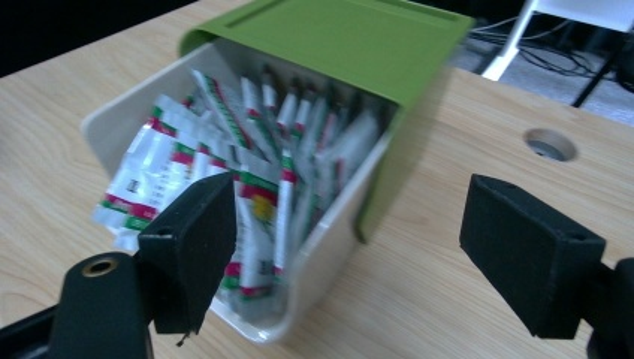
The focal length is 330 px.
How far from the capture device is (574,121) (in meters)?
0.355

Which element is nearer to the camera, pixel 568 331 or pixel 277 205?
pixel 568 331

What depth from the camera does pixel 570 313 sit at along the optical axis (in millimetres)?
68

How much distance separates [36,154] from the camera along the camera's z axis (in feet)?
1.021

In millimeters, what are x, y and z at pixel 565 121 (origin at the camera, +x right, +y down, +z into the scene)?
(275, -63, 355)

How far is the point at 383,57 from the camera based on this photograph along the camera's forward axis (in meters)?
0.187

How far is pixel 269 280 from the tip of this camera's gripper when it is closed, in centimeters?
7.4

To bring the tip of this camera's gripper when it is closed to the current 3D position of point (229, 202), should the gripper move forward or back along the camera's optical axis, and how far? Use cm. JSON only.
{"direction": "back", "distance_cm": 1.9}

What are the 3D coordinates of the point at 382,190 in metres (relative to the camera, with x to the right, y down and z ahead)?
(0.039, 0.007, 0.193)

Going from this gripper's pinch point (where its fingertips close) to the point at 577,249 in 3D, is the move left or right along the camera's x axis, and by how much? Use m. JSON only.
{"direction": "right", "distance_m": 0.043}

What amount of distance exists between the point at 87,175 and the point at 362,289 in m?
0.260

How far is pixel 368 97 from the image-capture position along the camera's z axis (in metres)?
0.192

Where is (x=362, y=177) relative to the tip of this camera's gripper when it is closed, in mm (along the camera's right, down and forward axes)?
(11, -7, 28)

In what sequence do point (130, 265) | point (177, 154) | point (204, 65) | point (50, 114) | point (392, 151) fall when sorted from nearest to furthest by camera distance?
point (130, 265) → point (392, 151) → point (177, 154) → point (204, 65) → point (50, 114)

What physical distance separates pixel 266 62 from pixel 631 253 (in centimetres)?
31.2

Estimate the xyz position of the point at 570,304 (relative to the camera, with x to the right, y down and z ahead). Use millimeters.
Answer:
(53, 26, 67)

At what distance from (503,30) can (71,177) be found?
7.016 feet

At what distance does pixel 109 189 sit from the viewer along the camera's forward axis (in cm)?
17.7

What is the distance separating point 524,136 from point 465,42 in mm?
1670

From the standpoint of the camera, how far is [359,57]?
7.32 inches

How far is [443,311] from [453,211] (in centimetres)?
8.7

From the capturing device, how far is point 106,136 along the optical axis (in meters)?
0.178

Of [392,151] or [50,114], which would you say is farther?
[50,114]

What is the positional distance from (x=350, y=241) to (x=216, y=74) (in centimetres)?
14.4

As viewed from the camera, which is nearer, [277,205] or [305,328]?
[277,205]

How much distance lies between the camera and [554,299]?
6.7cm

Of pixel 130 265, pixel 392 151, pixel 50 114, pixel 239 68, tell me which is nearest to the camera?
pixel 130 265
